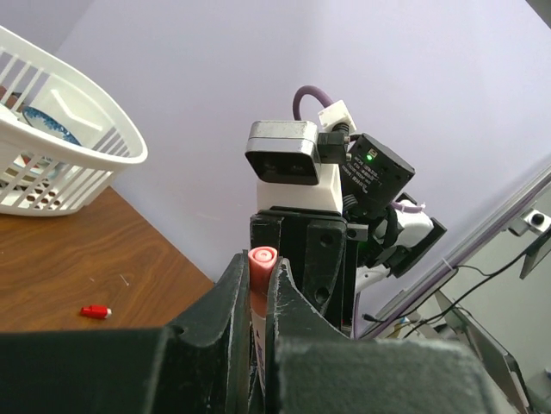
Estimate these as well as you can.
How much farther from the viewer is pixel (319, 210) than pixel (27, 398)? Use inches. 7.7 inches
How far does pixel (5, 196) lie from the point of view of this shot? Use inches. 17.7 inches
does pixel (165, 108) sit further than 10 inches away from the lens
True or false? true
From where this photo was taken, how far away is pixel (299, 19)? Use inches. 29.0 inches
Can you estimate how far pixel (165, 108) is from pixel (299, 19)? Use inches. 14.6 inches
